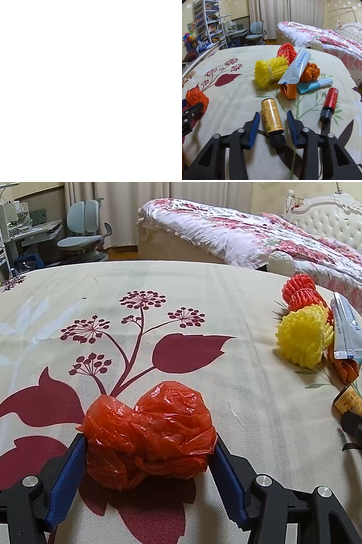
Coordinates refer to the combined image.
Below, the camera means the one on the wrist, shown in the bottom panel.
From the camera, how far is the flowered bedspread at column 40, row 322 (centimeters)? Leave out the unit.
22.0
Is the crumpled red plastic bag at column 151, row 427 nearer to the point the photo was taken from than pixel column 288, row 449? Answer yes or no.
Yes.
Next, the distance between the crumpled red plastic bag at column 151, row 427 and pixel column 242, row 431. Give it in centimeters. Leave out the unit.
7.5
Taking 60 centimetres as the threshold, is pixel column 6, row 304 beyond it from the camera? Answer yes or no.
No.
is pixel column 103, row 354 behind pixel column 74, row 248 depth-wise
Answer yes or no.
No.
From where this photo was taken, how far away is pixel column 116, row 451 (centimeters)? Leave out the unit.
9.3
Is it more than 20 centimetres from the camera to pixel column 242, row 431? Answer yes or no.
No.
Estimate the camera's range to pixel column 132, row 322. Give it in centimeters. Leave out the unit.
22.5
